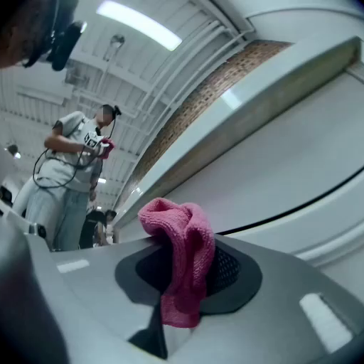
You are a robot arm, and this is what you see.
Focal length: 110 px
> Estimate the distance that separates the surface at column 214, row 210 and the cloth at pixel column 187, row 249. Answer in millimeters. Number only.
63
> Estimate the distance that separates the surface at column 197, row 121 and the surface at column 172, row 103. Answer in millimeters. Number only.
2019
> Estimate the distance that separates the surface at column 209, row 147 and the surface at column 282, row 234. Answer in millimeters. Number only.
116
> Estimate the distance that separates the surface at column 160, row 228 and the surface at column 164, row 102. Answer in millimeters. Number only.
2202
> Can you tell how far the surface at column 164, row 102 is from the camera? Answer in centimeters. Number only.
168.9
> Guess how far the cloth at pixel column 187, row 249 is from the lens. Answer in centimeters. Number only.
7.9
